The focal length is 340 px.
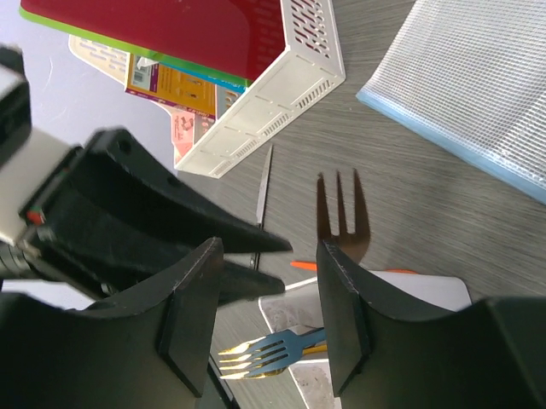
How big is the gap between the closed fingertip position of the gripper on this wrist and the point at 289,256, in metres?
0.29

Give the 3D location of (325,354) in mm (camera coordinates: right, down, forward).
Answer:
(37, 110, 243)

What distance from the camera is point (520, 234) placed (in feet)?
0.77

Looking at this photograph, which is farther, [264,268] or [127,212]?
[264,268]

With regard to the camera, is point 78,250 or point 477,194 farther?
point 477,194

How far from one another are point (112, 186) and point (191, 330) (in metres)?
0.11

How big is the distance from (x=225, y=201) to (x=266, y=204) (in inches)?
5.19

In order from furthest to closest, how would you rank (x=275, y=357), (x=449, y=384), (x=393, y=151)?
(x=393, y=151) → (x=275, y=357) → (x=449, y=384)

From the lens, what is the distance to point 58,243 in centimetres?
13.8

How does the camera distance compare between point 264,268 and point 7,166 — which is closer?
point 7,166

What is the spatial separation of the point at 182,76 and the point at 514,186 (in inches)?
18.10

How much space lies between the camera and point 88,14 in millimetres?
323

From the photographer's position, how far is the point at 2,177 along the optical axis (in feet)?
0.48

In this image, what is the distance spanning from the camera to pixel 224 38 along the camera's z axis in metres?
0.41

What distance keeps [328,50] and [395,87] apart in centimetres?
10.9

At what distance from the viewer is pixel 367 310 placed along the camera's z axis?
0.233ft

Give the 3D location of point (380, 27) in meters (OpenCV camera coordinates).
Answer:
(0.118, -0.196, 0.367)

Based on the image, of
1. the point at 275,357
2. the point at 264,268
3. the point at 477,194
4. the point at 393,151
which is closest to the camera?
the point at 275,357

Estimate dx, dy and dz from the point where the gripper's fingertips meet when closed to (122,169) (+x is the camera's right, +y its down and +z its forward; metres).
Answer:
(-0.074, -0.035, 0.018)

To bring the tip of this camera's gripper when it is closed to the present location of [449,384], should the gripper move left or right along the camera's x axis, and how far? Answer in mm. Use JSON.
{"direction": "right", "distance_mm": 26}

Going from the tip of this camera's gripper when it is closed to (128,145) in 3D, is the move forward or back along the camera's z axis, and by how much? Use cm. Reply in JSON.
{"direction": "forward", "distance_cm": 2.4}

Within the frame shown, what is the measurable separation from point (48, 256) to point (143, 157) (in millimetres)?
65

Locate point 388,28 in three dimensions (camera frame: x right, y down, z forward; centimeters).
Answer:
(12.4, -19.0, 35.8)

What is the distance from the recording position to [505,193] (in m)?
0.24

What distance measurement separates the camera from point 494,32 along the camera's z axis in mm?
266

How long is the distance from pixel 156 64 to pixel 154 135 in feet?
1.07

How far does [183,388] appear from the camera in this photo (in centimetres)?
8.7
